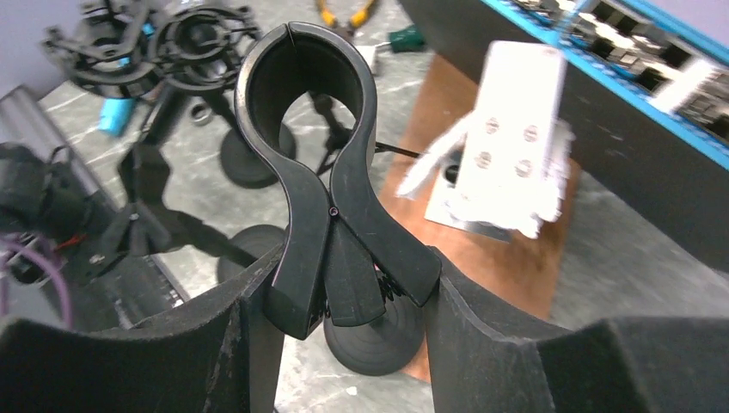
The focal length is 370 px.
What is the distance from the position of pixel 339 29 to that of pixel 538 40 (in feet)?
1.41

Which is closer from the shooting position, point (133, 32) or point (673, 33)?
point (673, 33)

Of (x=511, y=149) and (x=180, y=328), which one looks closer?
(x=180, y=328)

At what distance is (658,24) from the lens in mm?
189

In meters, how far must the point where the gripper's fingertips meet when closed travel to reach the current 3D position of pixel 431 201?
0.32

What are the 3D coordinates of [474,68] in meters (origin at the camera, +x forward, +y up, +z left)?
(0.424, 0.155, -0.117)

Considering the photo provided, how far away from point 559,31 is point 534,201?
4.01 inches

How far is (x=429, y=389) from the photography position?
394 millimetres

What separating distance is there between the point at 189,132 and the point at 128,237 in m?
0.34

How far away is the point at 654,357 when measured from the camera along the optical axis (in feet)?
0.10

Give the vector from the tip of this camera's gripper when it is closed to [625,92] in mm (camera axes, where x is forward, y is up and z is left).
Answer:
(47, 78, -141)

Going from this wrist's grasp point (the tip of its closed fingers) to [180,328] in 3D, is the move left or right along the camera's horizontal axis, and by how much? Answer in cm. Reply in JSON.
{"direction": "left", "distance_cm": 2.9}

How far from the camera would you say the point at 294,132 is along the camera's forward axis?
532 mm

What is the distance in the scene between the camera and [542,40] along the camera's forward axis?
0.695ft

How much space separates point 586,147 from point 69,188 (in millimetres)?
659

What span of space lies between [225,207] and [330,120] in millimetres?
200

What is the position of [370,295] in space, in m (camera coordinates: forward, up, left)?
(0.108, -0.026, 0.000)

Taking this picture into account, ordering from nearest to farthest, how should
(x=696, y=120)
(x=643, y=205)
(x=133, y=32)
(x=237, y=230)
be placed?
(x=696, y=120)
(x=133, y=32)
(x=643, y=205)
(x=237, y=230)

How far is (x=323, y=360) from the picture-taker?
418 mm

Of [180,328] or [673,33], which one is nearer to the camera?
[180,328]

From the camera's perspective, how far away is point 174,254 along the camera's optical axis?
48.4 centimetres

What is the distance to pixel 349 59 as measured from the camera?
115 millimetres

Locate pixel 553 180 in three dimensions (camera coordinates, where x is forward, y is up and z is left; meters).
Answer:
(0.198, 0.013, -0.097)

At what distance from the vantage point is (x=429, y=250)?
4.28 inches

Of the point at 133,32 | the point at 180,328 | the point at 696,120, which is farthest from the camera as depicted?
the point at 133,32

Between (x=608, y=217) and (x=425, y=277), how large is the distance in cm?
42.4

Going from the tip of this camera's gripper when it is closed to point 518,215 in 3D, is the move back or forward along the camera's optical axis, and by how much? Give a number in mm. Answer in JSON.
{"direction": "forward", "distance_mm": 33}
